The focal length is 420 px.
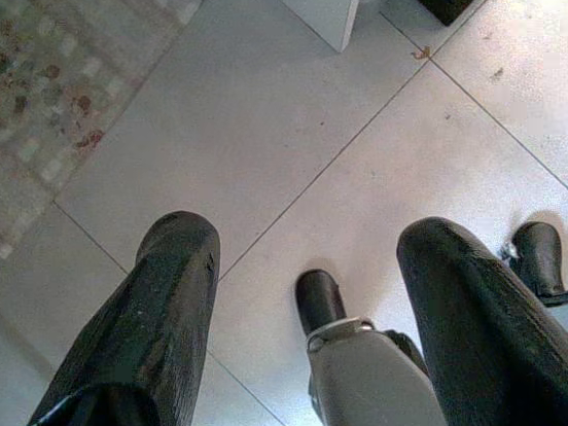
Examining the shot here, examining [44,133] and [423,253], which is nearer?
[423,253]

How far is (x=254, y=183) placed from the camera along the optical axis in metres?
0.656

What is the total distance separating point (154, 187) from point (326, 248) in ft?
0.947

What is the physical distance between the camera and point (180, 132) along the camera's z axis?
664mm

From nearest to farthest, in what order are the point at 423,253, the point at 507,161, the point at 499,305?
the point at 499,305
the point at 423,253
the point at 507,161

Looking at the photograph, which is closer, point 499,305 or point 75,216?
point 499,305

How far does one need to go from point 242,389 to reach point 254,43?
1.781ft

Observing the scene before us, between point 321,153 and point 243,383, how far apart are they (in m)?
0.381

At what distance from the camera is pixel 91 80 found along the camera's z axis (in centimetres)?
67.5

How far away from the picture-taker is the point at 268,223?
2.152 ft

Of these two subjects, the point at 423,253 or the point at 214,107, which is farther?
the point at 214,107

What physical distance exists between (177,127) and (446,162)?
0.419 m

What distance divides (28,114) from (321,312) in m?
0.566

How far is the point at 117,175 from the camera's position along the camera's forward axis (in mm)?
674

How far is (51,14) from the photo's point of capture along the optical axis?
0.676 metres

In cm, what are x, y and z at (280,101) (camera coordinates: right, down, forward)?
(-0.6, -17.2, 65.0)

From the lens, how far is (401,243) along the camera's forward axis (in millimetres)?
104

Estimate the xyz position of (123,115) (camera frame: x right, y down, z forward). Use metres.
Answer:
(-0.256, -0.156, 0.672)

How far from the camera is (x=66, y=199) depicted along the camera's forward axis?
0.681m

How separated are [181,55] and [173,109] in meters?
0.087

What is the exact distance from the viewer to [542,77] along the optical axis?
625 millimetres

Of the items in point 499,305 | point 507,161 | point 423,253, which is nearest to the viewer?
point 499,305

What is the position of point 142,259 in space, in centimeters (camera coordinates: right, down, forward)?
(-2.6, 0.9, 7.8)
